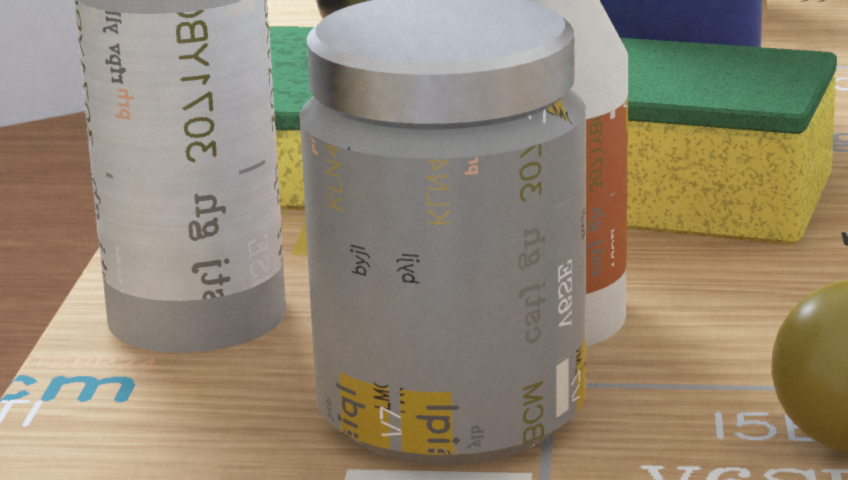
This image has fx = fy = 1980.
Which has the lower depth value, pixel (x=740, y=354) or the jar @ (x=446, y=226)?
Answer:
the jar @ (x=446, y=226)
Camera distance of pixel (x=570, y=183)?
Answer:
~44.3 cm
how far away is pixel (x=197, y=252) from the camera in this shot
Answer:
~50.9 cm
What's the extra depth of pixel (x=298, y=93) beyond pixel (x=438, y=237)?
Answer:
~18.6 cm
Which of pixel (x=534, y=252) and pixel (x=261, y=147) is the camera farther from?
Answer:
pixel (x=261, y=147)
